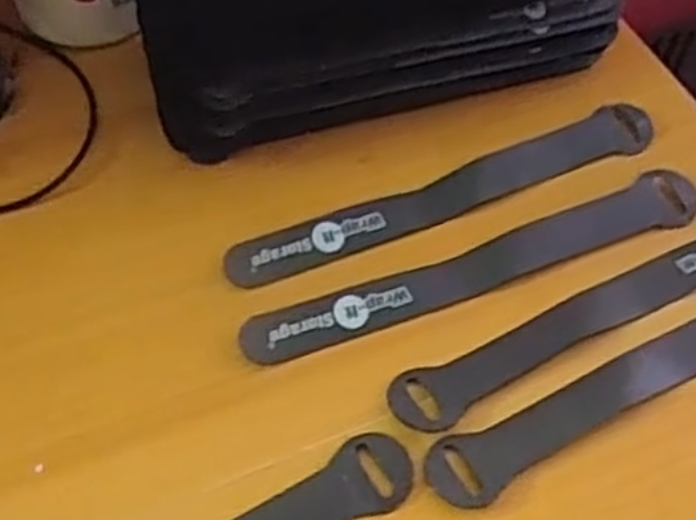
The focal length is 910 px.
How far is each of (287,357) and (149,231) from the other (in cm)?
8.1

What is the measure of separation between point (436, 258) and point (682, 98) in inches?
5.77

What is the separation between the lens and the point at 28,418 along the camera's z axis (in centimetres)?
32.1

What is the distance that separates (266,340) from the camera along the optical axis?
0.336m

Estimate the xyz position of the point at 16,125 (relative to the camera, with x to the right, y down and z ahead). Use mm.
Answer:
(-145, -59, 396)

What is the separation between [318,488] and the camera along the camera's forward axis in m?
0.307

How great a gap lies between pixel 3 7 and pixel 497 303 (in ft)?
0.869

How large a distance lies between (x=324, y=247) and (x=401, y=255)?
0.031m

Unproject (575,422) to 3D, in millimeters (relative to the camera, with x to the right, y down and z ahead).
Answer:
(80, 57, 320)

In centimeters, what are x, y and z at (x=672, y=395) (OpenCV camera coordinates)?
(11.6, 4.9, 32.6)

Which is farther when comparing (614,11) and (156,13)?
(614,11)

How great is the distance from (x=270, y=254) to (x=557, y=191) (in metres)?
0.124

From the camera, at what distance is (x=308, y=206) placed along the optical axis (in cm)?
37.3

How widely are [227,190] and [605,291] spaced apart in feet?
0.515

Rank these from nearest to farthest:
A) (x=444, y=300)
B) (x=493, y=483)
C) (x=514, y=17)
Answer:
(x=493, y=483), (x=444, y=300), (x=514, y=17)

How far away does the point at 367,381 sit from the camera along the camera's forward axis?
328 mm

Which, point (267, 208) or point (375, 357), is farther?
point (267, 208)

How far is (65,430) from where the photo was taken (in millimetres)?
319

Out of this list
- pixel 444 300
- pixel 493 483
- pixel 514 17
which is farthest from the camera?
pixel 514 17

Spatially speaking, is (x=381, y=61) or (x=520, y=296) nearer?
(x=520, y=296)

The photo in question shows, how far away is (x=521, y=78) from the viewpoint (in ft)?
1.334

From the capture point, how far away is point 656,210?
0.375m

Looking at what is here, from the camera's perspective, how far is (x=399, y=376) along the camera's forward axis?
0.330m
